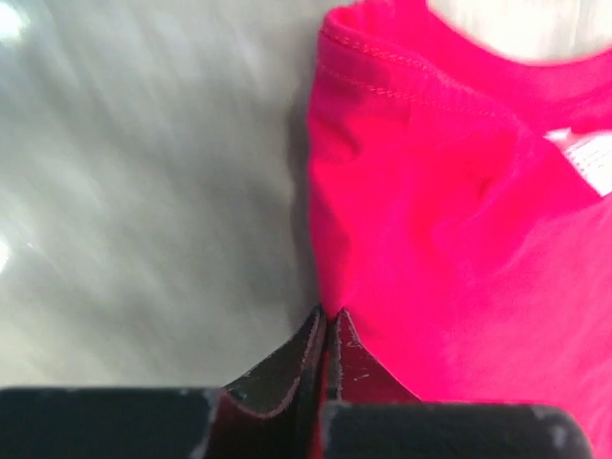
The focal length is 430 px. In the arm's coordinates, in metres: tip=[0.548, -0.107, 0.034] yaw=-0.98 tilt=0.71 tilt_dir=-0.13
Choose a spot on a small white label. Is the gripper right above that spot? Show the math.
Small white label: at (609, 159)
Going straight down, the gripper lands at: (311, 300)
Offset right in the picture ≈ 0.148 m
Offset up in the picture ≈ 0.046 m
Picture right, in the arm's axes = (cos(yaw), sin(yaw)) = (cos(-0.98), sin(-0.98)) = (0.557, -0.830)
Picture up, in the arm's axes = (-sin(yaw), cos(yaw)) = (0.830, 0.557)
Move = offset right × picture right + offset up × picture up = 0.148 × (0.557, -0.830) + 0.046 × (0.830, 0.557) = (0.121, -0.097) m
Target = tip + move = (0.548, -0.107) + (0.121, -0.097) = (0.669, -0.204) m
Length of the move = √(0.121² + (-0.097)²) = 0.155 m
Lined up (within 0.02 m)? 0.155 ≥ 0.02, so no
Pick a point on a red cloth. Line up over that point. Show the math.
Red cloth: at (489, 279)
Going straight down, the gripper lands at: (311, 300)
Offset right in the picture ≈ 0.089 m
Offset up in the picture ≈ -0.007 m (measured in the arm's xy plane; from this camera angle, the point appears above the landing spot)
Picture right, in the arm's axes = (cos(yaw), sin(yaw)) = (cos(-0.98), sin(-0.98)) = (0.557, -0.830)
Picture up, in the arm's axes = (-sin(yaw), cos(yaw)) = (0.830, 0.557)
Move = offset right × picture right + offset up × picture up = 0.089 × (0.557, -0.830) + (-0.007) × (0.830, 0.557) = (0.044, -0.078) m
Target = tip + move = (0.548, -0.107) + (0.044, -0.078) = (0.592, -0.185) m
Length of the move = √(0.044² + (-0.078)²) = 0.090 m
Already lined up (within 0.02 m)? 0.090 ≥ 0.02, so no
